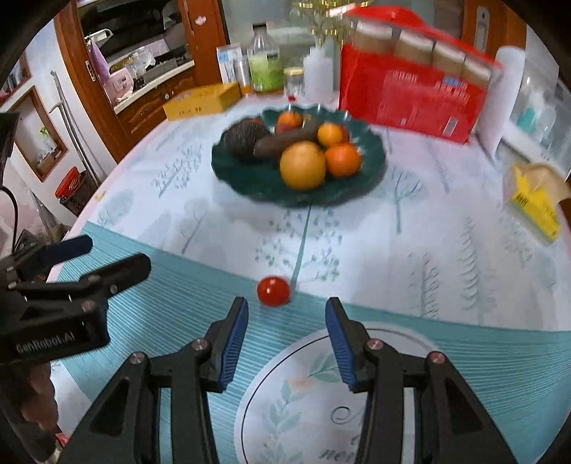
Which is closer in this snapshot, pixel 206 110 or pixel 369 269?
pixel 369 269

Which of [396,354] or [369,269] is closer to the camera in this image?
[396,354]

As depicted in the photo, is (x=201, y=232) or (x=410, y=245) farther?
(x=201, y=232)

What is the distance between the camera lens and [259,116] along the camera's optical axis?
0.33 meters

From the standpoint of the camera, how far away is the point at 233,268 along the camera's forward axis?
0.676 ft

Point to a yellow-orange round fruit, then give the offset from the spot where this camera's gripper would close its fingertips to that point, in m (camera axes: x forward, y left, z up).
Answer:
(302,165), offset (0.080, -0.015, 0.117)

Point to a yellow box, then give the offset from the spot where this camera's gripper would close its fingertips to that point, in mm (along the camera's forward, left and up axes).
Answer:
(202, 102), offset (252, 188, 355)

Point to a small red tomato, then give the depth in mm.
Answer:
(273, 291), 169 mm

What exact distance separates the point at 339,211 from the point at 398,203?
7.5 cm

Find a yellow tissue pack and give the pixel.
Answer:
(535, 207)

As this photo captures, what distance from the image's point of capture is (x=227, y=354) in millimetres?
74

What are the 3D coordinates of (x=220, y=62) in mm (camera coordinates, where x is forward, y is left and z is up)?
(398, 170, 474)

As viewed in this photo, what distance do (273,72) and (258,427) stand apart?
0.57 metres

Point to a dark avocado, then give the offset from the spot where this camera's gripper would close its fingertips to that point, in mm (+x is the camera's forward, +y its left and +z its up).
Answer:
[244, 137], offset (108, 51, 166)

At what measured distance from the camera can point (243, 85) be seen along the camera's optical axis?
415mm

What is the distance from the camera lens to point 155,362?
0.06 metres

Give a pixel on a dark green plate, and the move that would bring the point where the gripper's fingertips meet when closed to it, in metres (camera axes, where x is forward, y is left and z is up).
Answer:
[257, 182], offset (0.124, 0.036, 0.112)

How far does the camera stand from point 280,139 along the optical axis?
8.92 inches

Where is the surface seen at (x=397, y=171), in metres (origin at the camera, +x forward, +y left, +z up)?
(0.260, -0.152, 0.102)

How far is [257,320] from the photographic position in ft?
0.59

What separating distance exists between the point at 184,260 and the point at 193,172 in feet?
0.49

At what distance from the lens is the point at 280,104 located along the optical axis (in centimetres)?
39.5

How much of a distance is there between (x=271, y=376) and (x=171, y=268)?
150 millimetres
